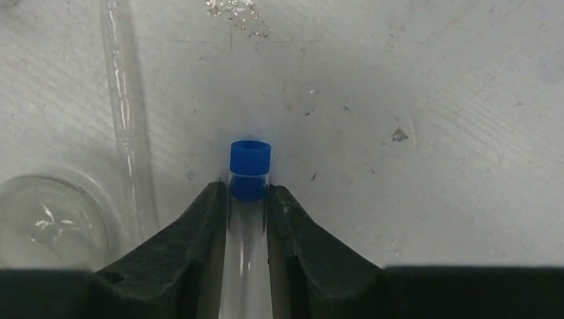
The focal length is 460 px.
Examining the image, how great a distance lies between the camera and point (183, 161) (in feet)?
0.482

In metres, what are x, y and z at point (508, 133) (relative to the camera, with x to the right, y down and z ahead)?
(0.075, -0.009, 0.154)

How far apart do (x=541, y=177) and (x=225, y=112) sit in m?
0.109

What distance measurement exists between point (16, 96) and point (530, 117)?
166 mm

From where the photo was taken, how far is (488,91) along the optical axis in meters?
0.150

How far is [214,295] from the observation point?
4.41 inches

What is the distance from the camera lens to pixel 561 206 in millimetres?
163

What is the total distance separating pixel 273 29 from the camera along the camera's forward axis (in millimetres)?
138

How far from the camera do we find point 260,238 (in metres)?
0.157

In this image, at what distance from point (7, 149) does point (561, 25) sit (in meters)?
0.180

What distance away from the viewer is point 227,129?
0.477 feet

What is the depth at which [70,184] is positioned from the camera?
14.6 cm

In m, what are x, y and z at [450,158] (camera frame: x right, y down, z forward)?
(0.056, 0.000, 0.155)

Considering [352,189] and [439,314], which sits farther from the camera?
[352,189]

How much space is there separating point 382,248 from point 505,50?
76mm

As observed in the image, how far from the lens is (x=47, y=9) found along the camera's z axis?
0.130 metres

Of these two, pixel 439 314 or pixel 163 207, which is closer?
pixel 439 314

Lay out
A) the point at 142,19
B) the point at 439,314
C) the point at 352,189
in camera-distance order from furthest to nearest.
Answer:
the point at 352,189 → the point at 142,19 → the point at 439,314

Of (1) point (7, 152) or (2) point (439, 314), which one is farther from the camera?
(1) point (7, 152)

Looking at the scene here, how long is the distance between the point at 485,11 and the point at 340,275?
10.7cm

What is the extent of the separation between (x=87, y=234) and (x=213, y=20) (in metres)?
0.082

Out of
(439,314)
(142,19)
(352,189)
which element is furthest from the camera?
(352,189)

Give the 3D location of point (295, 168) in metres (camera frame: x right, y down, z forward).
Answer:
(0.004, 0.003, 0.151)
